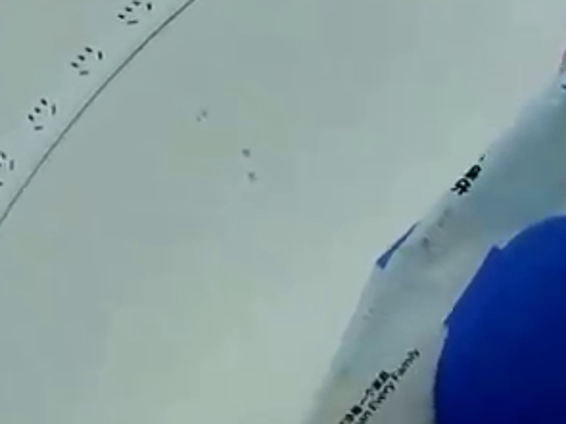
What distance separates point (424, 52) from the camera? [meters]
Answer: Roughly 0.16 meters.
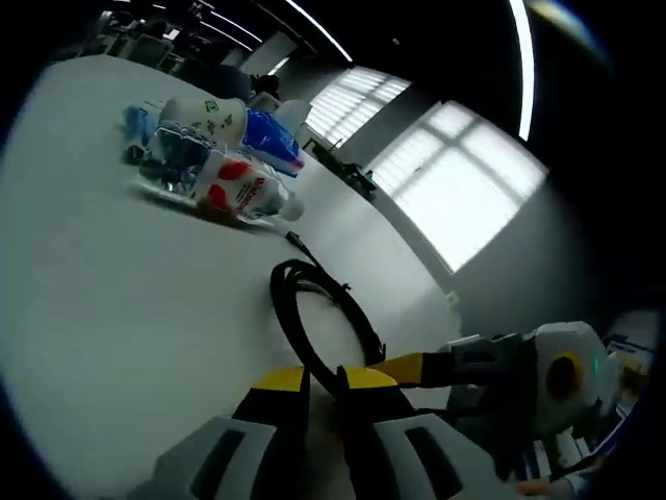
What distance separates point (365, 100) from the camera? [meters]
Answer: Roughly 2.98 meters.
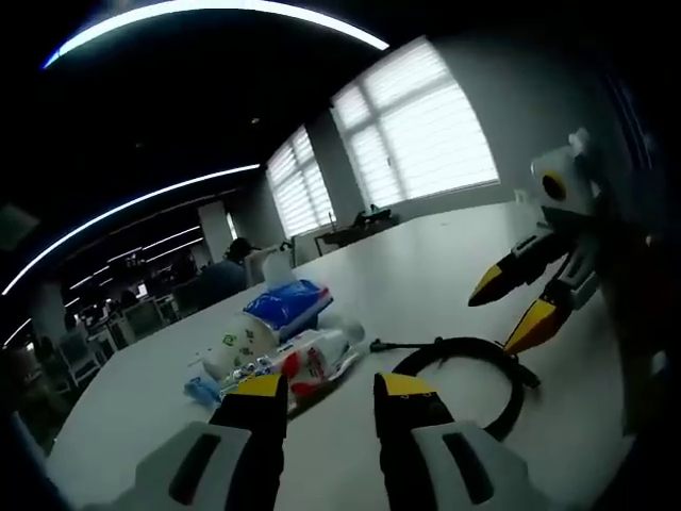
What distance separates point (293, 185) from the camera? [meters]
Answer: Roughly 4.06 meters.
